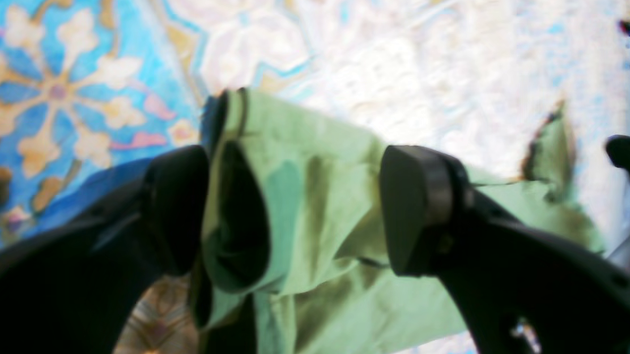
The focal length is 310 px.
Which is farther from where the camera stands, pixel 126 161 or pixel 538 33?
pixel 538 33

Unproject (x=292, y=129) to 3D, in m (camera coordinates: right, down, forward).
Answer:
(-0.013, -0.027, 0.178)

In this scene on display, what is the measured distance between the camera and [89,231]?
6.1cm

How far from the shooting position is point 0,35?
0.355 feet

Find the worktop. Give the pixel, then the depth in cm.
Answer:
(50, 91), 11.8 cm

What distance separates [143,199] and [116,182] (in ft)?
0.246

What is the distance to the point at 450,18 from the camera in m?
0.277

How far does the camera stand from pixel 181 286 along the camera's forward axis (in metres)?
0.152

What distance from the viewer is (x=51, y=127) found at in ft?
0.389

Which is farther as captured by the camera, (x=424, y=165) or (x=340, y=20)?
(x=340, y=20)

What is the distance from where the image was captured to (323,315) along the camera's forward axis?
199 millimetres

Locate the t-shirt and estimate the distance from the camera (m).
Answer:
[321,227], 0.182 m

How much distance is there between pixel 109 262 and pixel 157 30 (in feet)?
0.380

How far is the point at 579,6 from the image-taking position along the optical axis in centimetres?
48.1

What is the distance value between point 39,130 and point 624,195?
41.33 inches

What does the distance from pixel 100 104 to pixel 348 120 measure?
0.459 ft

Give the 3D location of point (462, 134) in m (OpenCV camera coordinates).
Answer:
(0.139, -0.040, 0.296)

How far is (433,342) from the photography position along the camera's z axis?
280 millimetres

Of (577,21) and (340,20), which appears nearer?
(340,20)
